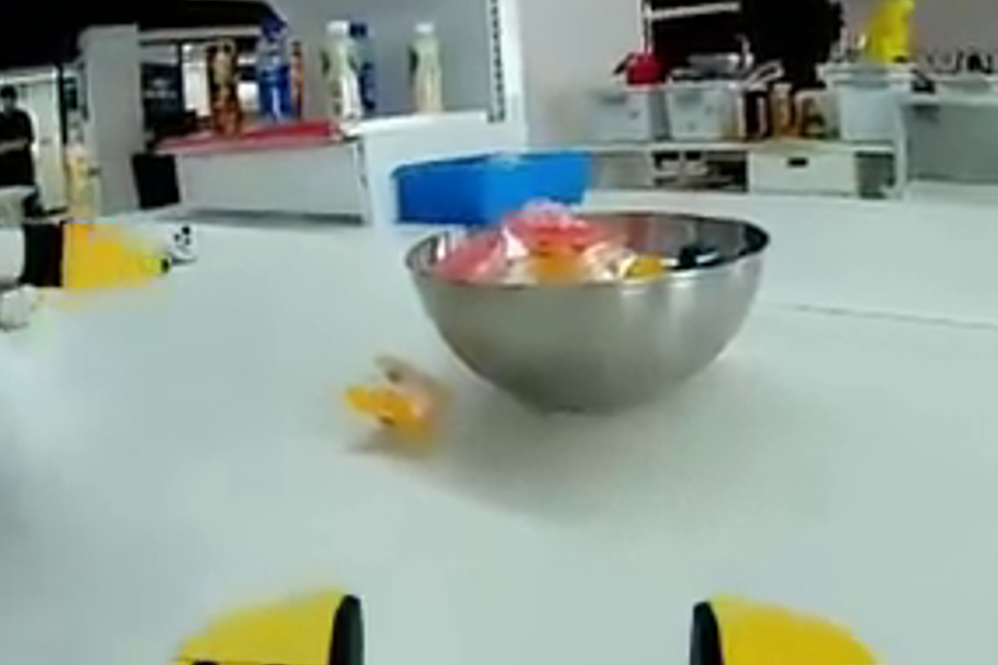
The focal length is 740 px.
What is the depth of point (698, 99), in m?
2.744
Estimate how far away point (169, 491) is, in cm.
31.7
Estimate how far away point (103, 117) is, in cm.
654.5
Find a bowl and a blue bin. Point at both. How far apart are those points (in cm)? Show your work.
Bowl: at (558, 348), depth ~ 33.3 cm
Blue bin: at (456, 190), depth ~ 108.8 cm
Offset across the image ~ 18.7 cm
Depth offset = 108.8 - 33.3 = 75.5 cm
Distance = sqrt(offset across the image**2 + depth offset**2) = sqrt(18.7**2 + 75.5**2) = 77.8 cm
